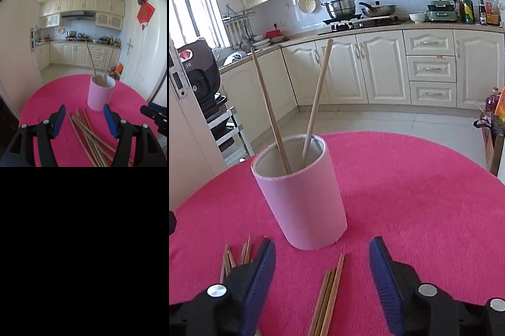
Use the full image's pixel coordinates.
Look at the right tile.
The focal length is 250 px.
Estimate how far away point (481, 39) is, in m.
1.354
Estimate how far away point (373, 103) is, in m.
2.226
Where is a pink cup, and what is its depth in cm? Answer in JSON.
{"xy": [301, 197], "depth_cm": 23.6}
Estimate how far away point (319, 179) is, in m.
0.235
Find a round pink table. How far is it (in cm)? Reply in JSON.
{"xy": [442, 214], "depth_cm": 27.4}
